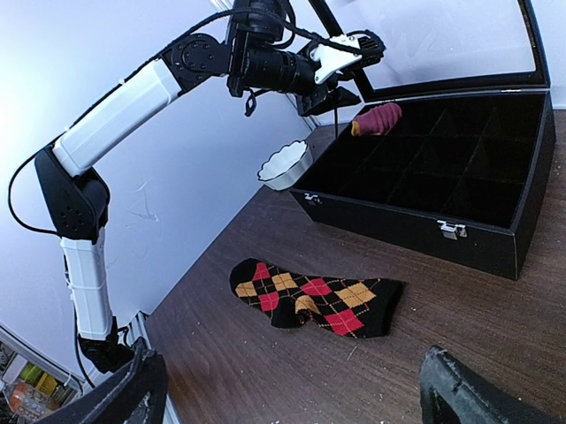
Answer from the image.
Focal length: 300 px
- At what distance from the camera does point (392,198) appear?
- approx. 14.1 in
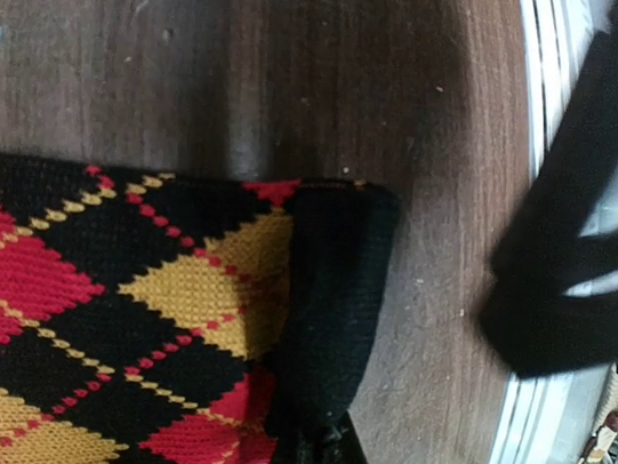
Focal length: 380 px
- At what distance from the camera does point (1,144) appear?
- approx. 2.2 in
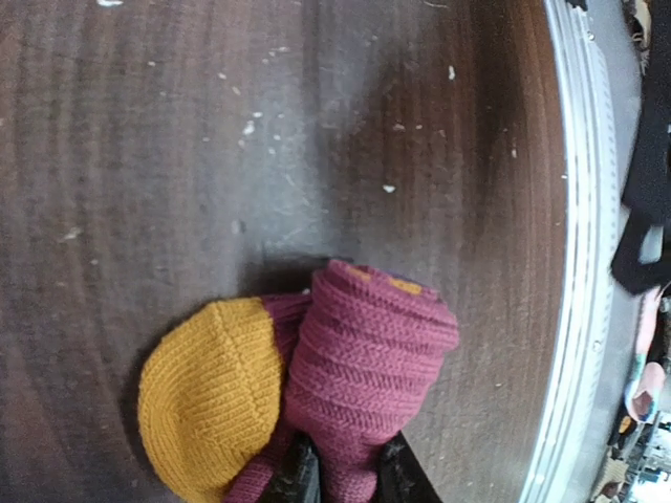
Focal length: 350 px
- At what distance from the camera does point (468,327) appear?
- approx. 5.8 in
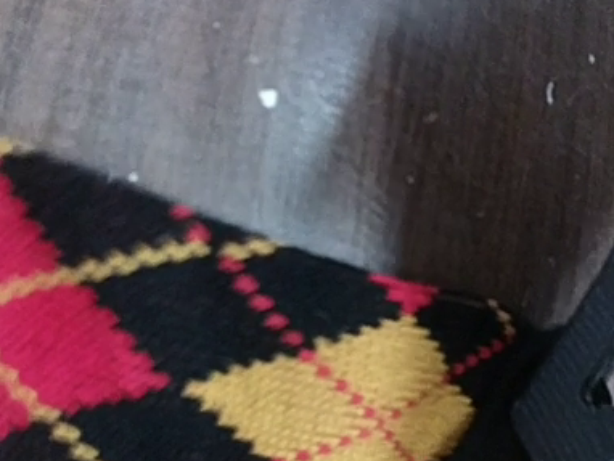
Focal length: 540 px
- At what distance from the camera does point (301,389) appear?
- approx. 3.0 in
